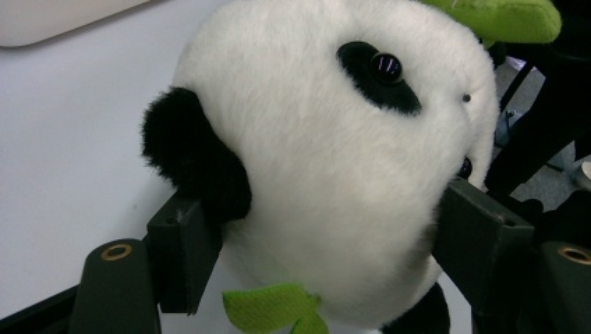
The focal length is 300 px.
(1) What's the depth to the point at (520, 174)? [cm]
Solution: about 50 centimetres
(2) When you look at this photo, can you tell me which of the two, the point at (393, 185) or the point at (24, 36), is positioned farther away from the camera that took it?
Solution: the point at (24, 36)
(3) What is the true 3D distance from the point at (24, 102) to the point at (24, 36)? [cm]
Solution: about 5 centimetres
